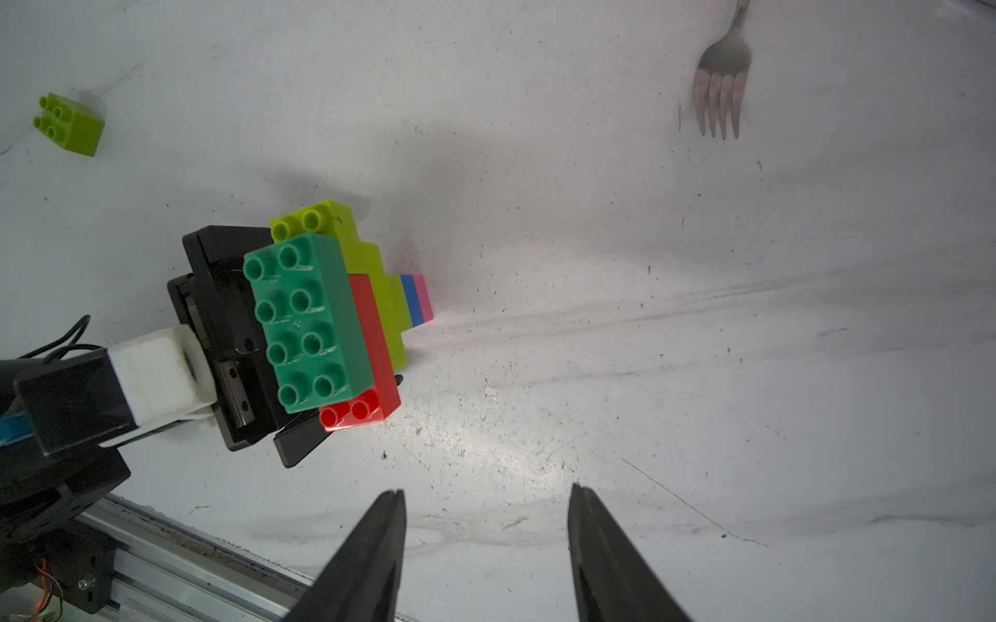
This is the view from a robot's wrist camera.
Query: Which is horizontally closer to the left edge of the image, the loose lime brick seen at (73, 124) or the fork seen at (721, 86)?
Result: the loose lime brick
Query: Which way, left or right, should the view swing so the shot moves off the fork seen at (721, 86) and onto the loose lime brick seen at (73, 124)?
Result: left
